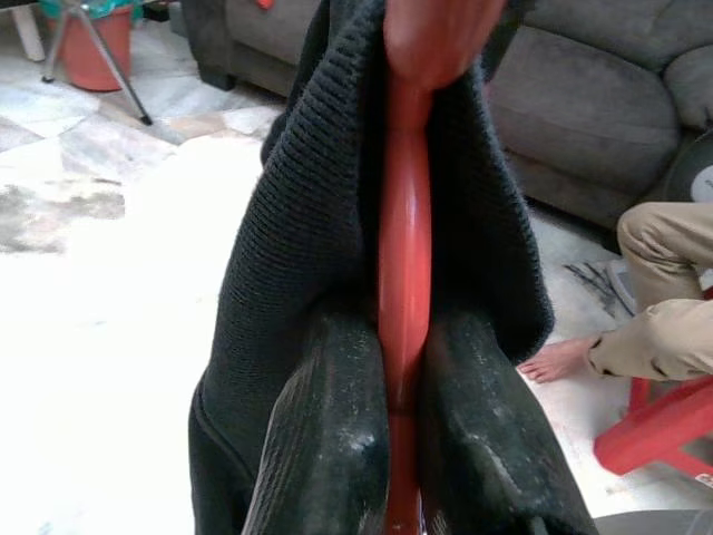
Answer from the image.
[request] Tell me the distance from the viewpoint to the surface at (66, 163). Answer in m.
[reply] 1.129 m
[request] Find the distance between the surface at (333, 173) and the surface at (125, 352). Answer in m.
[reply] 0.905 m
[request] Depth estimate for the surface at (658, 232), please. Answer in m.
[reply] 0.837 m
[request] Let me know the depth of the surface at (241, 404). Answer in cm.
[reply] 11.2 cm
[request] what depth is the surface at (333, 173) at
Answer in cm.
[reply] 6.7 cm
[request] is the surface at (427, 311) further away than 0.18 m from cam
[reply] no
